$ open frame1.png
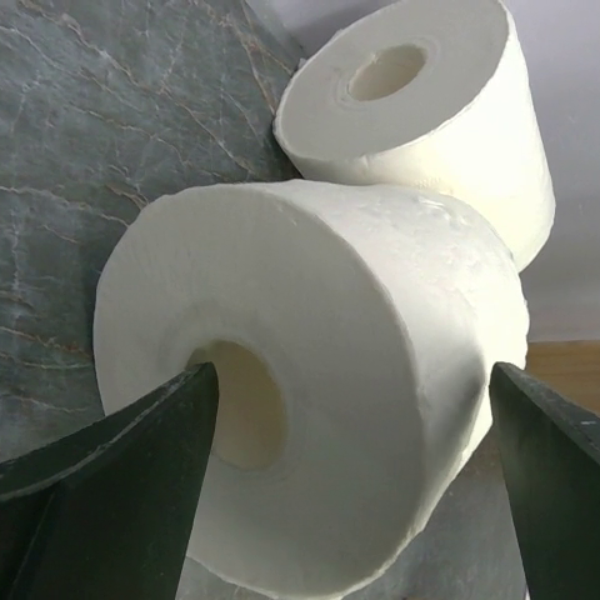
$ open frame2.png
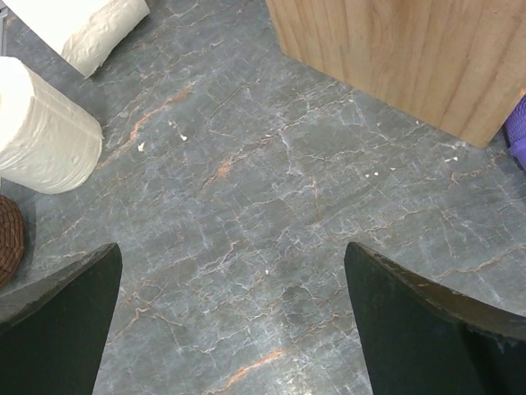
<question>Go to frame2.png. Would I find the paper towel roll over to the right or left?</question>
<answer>left</answer>
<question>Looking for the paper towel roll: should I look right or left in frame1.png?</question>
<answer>right</answer>
